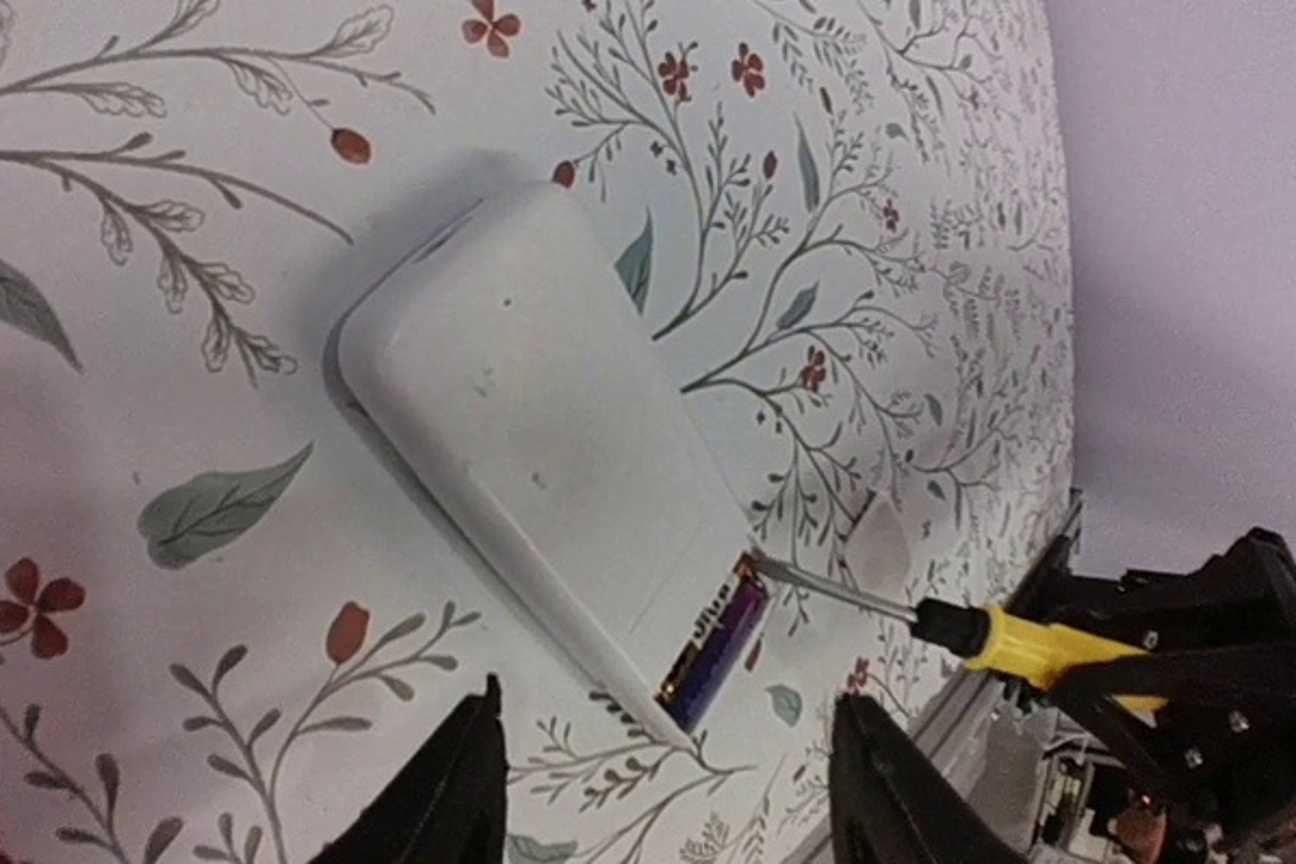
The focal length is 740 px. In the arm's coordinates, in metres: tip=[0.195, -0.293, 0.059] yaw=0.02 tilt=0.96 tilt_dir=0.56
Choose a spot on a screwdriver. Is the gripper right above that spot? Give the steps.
Screwdriver: pixel (991, 639)
Spot straight below the gripper: (438, 628)
Gap right in the picture ≈ 0.116 m
Gap up in the picture ≈ -0.024 m
Picture right, in the arm's axes = (cos(yaw), sin(yaw)) = (cos(0.02), sin(0.02)) = (1.000, 0.020)
Picture up, in the arm's axes = (-sin(yaw), cos(yaw)) = (-0.020, 1.000)
Move = gap right × picture right + gap up × picture up = 0.116 × (1.000, 0.020) + (-0.024) × (-0.020, 1.000) = (0.116, -0.022) m
New position = tip + move = (0.195, -0.293) + (0.116, -0.022) = (0.311, -0.315) m
Distance to move = √(0.116² + (-0.022)²) = 0.118 m
Lined up (within 0.02 m)? 0.118 ≥ 0.02, so no
